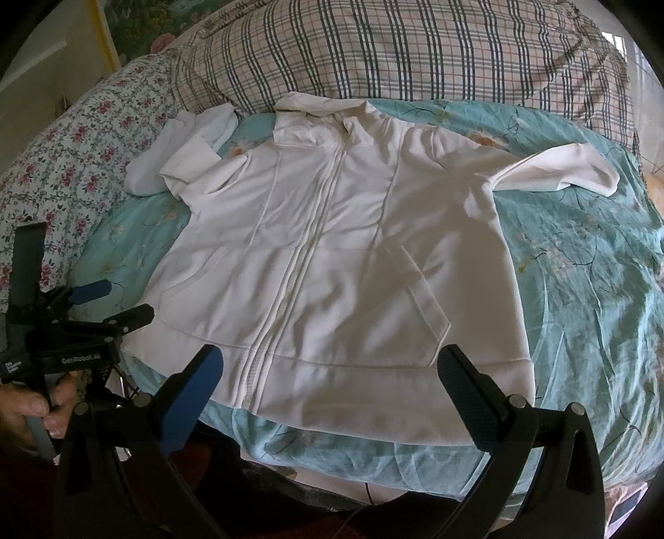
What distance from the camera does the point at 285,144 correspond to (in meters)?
0.79

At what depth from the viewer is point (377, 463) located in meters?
0.30

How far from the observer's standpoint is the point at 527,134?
1.961 ft

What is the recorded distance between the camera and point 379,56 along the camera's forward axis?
0.68 m

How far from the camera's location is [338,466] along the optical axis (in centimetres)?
32.2

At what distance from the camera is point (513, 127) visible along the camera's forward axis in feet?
2.04
